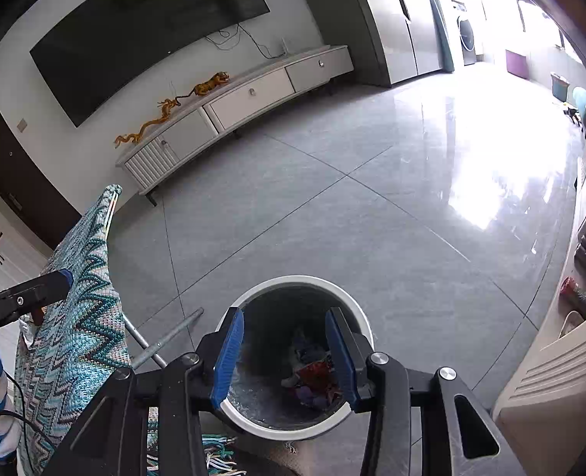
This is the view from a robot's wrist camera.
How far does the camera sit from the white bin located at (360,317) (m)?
Looks like 0.29 m.
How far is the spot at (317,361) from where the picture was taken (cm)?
About 43 cm.
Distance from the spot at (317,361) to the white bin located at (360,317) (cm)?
Close to 20 cm.
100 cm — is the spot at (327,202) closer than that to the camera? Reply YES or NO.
YES.
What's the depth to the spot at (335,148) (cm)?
I'd estimate 106 cm.
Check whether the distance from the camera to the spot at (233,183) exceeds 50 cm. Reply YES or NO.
YES.
